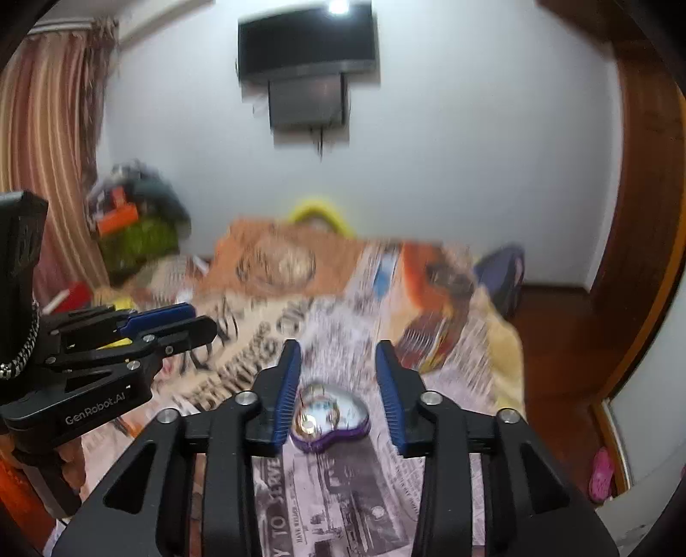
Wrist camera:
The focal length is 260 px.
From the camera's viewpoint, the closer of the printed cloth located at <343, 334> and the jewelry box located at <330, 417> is the jewelry box.
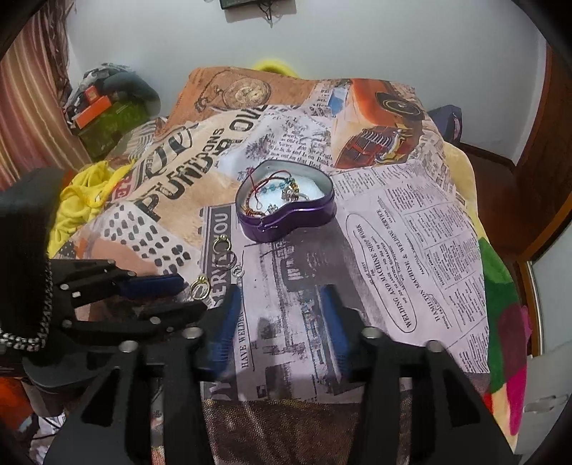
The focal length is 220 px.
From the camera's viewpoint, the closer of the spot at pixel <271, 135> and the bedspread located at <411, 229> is the bedspread located at <411, 229>.
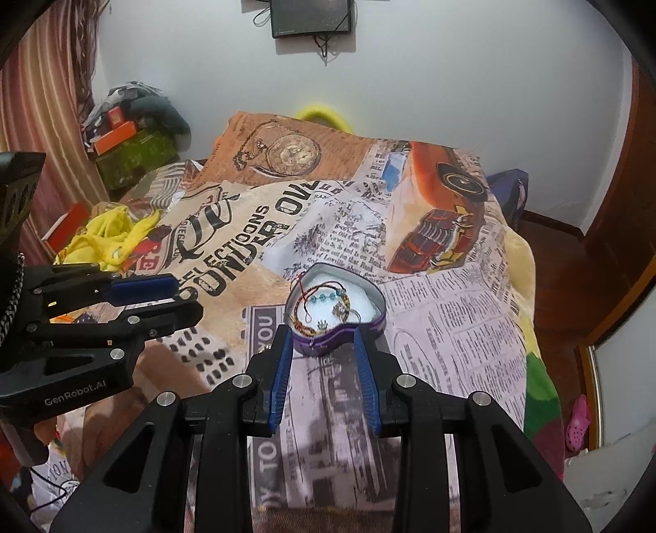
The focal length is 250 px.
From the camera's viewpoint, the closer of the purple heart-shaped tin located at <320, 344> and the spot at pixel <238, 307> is the purple heart-shaped tin located at <320, 344>.
